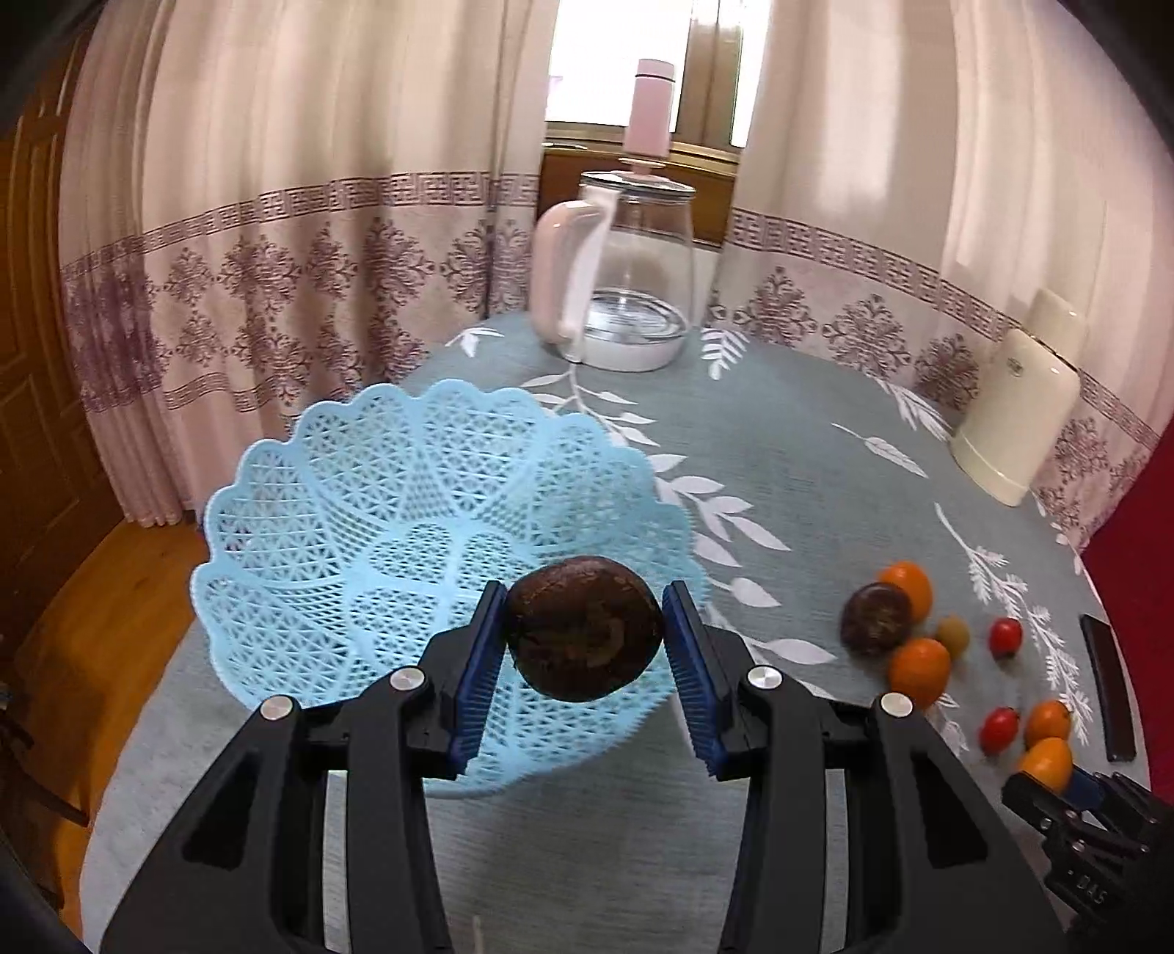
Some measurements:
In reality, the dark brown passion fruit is four centimetres wide.
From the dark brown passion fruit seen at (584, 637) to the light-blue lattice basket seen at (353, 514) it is seventeen centimetres.
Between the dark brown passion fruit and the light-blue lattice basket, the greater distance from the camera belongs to the light-blue lattice basket.
